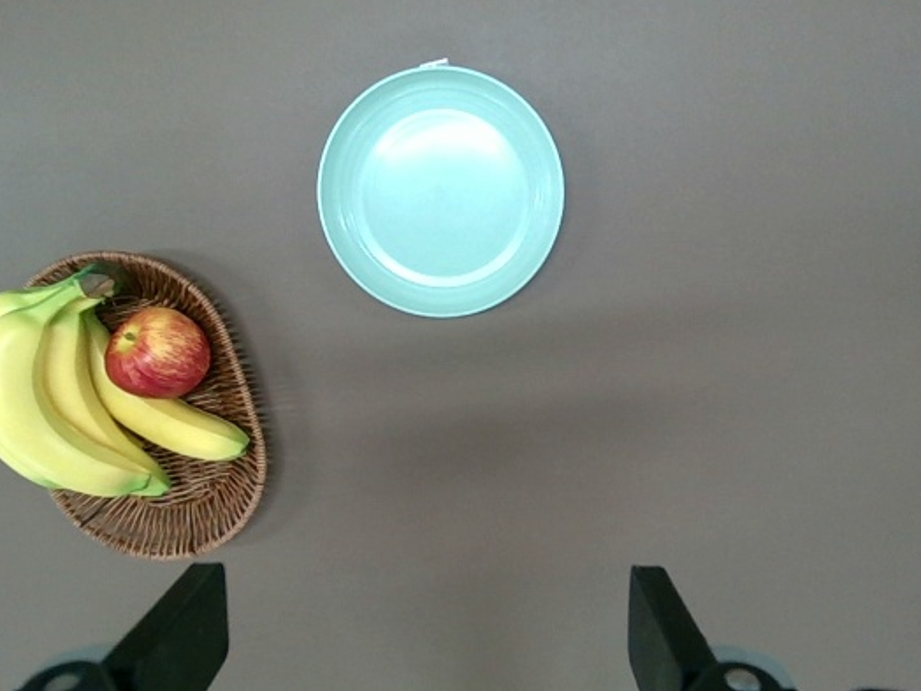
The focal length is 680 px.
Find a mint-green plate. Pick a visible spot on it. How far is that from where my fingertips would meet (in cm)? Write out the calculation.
Where the fingertips would meet: at (430, 579), depth ≈ 16.4 cm
Mint-green plate: at (442, 189), depth ≈ 56.3 cm
Forward = object depth - fingertip depth = 56.3 - 16.4 = 39.9 cm
Right of the fingertips ≈ -1.5 cm
Down from the fingertips ≈ -17.2 cm
Distance = sqrt(forward^2 + right^2 + down^2) = sqrt(39.9^2 + (-1.5)^2 + (-17.2)^2) = 43.5 cm
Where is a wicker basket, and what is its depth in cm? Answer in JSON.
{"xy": [178, 500], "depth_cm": 62.5}
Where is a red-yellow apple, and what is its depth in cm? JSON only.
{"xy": [157, 350], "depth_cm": 53.3}
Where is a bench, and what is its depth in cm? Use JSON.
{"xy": [819, 334], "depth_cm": 57.7}
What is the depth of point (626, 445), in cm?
60.2
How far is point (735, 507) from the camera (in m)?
0.609
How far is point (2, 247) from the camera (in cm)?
59.1
